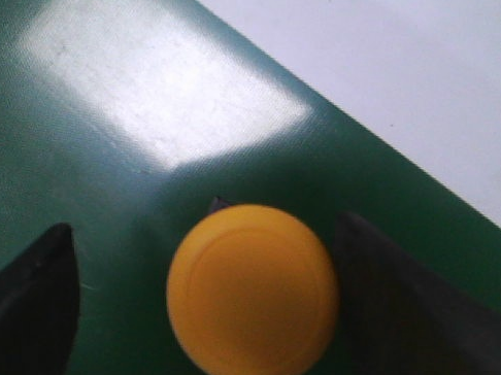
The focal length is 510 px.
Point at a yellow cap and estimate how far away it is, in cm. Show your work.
Location: (253, 290)
Opposite edges: (166, 291), (337, 291)
Size in pixels = 337 - 166 = 171 px
Actual size ≈ 3.7 cm
Distance from the camera = focal length × actual size / size in pixels = 510 × 3.7 / 171 = 11.0 cm
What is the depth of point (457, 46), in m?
0.26
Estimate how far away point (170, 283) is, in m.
0.12
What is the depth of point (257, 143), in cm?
18.9
